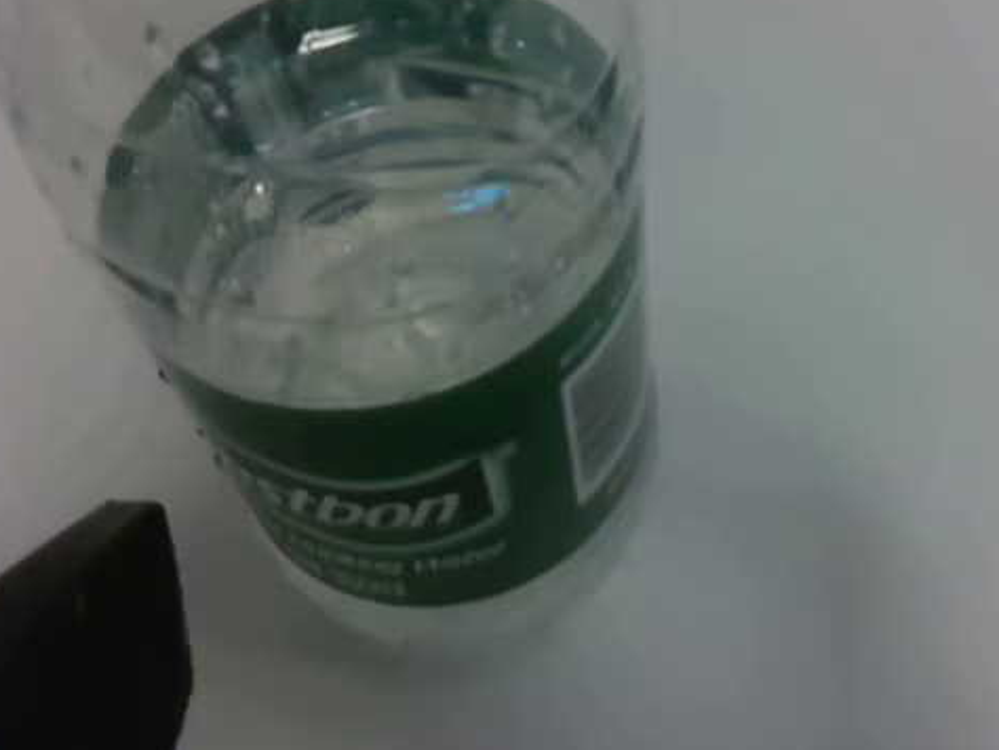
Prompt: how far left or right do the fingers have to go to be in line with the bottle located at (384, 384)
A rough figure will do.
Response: Close to 3 centimetres left.

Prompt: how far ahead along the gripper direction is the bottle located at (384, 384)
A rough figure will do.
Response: 1 centimetre in the pointing direction.

